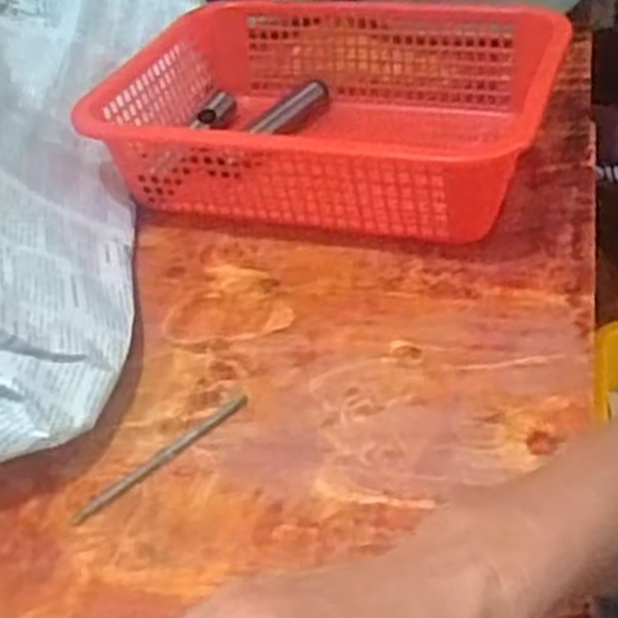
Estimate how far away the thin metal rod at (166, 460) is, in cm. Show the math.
Edge pixels: (73, 521), (246, 398)
Real span ≈ 11.7 cm
Span in pixels = √((246 − 73)² + (521 − 398)²) = 212 px
Focal length ≈ 930 px
Depth = focal length × real span / span in pixels = 930 × 11.7 / 212 = 51.3 cm
